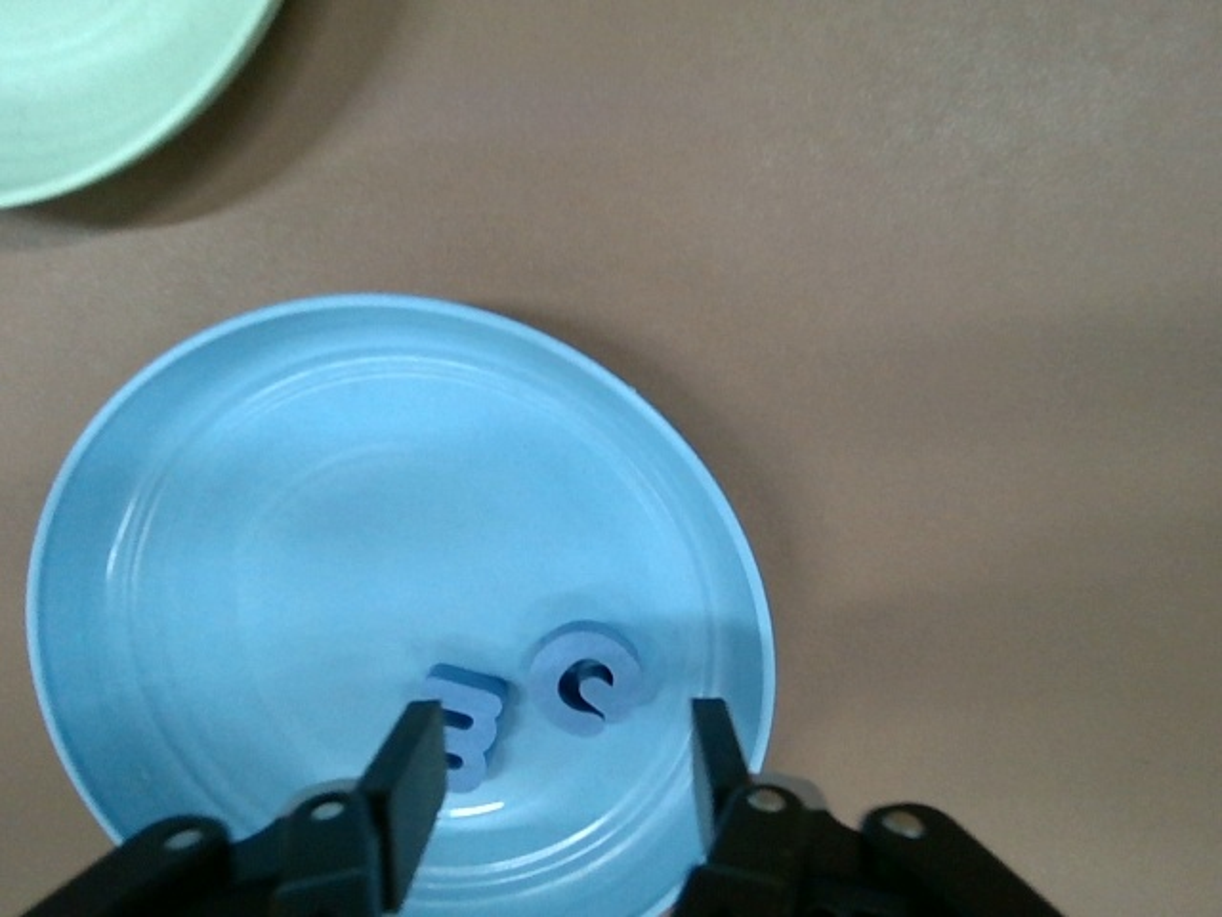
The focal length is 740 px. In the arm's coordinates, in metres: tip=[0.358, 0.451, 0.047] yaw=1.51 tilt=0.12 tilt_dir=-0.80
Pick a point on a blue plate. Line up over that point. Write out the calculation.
Blue plate: pixel (287, 535)
Spot straight below the gripper: (585, 654)
Gap right in the picture ≈ -0.084 m
Gap up in the picture ≈ 0.030 m
Picture right, in the arm's axes = (cos(yaw), sin(yaw)) = (cos(1.51), sin(1.51)) = (0.061, 0.998)
Picture up, in the arm's axes = (-sin(yaw), cos(yaw)) = (-0.998, 0.061)
Move = gap right × picture right + gap up × picture up = -0.084 × (0.061, 0.998) + 0.030 × (-0.998, 0.061) = (-0.035, -0.082) m
New position = tip + move = (0.358, 0.451) + (-0.035, -0.082) = (0.323, 0.369) m
Length of the move = √((-0.035)² + (-0.082)²) = 0.089 m
Lined up to begin with (within 0.02 m)? 0.089 ≥ 0.02, so no
